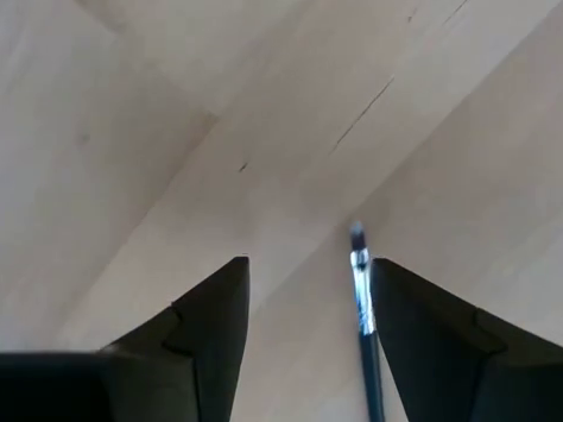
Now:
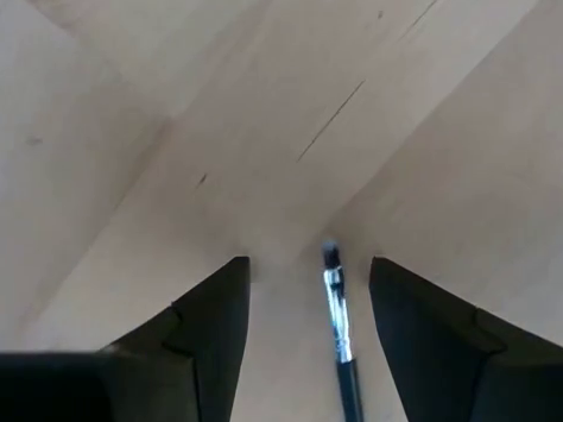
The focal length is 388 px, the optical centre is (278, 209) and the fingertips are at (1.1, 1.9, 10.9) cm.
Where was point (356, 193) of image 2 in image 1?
[382, 181]
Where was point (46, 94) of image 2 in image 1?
[95, 93]
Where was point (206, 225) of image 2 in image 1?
[241, 211]
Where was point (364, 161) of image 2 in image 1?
[390, 152]
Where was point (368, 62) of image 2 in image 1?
[397, 61]
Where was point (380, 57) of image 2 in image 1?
[409, 57]
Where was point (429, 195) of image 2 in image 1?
[449, 183]
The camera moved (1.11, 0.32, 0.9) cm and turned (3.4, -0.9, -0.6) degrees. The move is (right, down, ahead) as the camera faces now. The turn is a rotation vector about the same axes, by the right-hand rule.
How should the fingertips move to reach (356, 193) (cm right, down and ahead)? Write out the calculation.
In image 1: (382, 181)
Lens distortion: small
Without the rotation = (382, 181) rotated by (-3.4, 0.9, 0.6) degrees = (388, 205)
Shift in x = 388 - 356 = 32 px
Pixels from centre = 388 - 278 = 110 px
Depth = (focal length × move right - pixels from centre × move ahead) / shift = (388 × 1.11 - 110 × 0.9) / 32 = (430.68 - 99) / 32 = 331.68 / 32 = 10.4 cm
Right of the camera = (x - centre x) × depth / focal length = (356 - 278) × 10.4 / 388 = 2.1 cm
Down from the camera = (y - centre y) × depth / focal length = (193 - 209) × 10.4 / 388 = -0.4 cm
Offset = (right, down, depth) - fingertips = (2.1, -0.4, 10.4) - (1.1, 1.9, 10.9) = (1.0, -2.3, -0.5) cm
Between the fingers? no
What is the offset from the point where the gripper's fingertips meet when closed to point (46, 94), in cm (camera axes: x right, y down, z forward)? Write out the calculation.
In image 1: (95, 93)
Lens distortion: small
Without the rotation = (95, 93) rotated by (-3.4, 0.9, 0.6) degrees = (106, 117)
Shift in x = 106 - 46 = 60 px
Pixels from centre = 106 - 278 = -172 px
Depth = (focal length × move right - pixels from centre × move ahead) / shift = (388 × 1.11 - (-172) × 0.9) / 60 = (430.68 - (-154.8)) / 60 = 585.48 / 60 = 9.8 cm
Right of the camera = (x - centre x) × depth / focal length = (46 - 278) × 9.8 / 388 = -5.9 cm
Down from the camera = (y - centre y) × depth / focal length = (94 - 209) × 9.8 / 388 = -2.9 cm
Offset = (right, down, depth) - fingertips = (-5.9, -2.9, 9.8) - (1.1, 1.9, 10.9) = (-7.0, -4.8, -1.1) cm
Between the fingers? no
